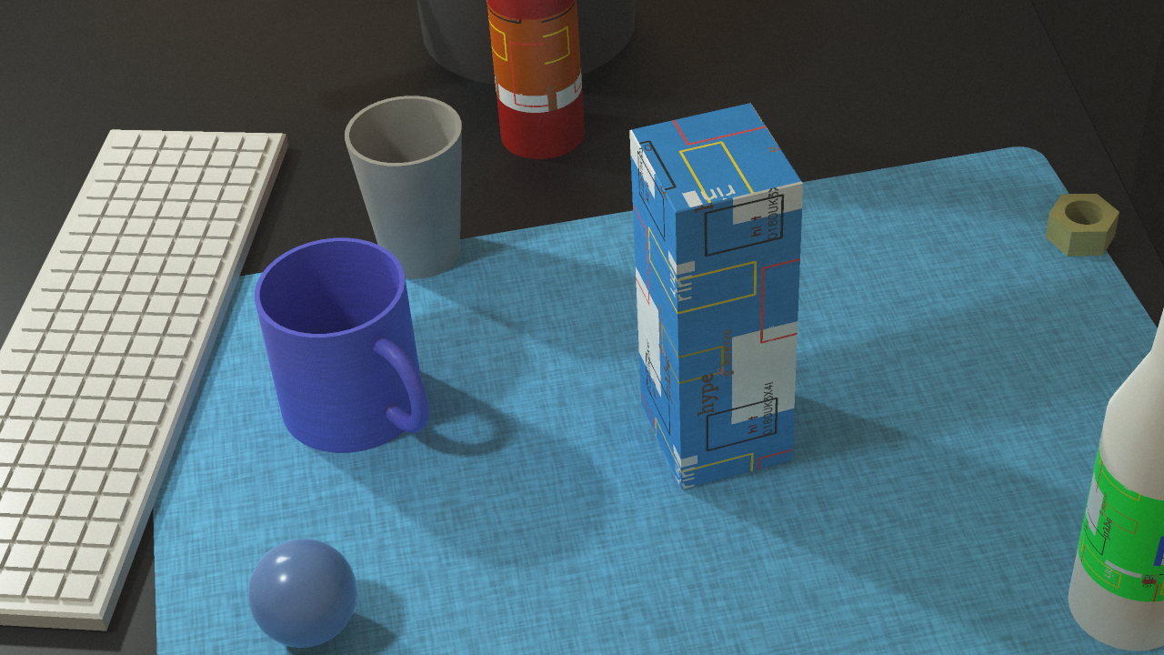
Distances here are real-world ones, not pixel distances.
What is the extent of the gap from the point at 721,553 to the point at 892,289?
243 mm

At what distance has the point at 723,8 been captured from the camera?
4.541ft

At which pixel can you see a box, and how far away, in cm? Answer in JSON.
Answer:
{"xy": [717, 291], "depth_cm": 92.2}

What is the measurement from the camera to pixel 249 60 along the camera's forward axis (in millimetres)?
1366

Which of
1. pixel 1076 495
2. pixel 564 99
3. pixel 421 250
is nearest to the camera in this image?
pixel 1076 495

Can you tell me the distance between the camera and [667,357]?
97.0cm

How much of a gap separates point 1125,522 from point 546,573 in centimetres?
30.6

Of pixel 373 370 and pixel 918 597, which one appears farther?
pixel 373 370

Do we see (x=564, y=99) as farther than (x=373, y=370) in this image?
Yes

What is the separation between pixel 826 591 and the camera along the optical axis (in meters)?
0.957

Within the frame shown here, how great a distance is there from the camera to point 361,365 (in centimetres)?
100.9

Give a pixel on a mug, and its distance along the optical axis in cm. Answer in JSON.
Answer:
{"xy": [348, 367], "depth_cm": 100.6}

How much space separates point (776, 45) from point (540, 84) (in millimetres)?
223

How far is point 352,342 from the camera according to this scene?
996mm

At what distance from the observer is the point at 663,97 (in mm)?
1301

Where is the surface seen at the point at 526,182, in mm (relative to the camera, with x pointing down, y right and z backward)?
(-100, -39, -1236)

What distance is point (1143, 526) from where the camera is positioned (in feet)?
2.811

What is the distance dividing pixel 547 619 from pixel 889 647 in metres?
0.180

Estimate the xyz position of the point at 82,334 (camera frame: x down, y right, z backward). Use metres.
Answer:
(0.004, -0.313, -1.119)
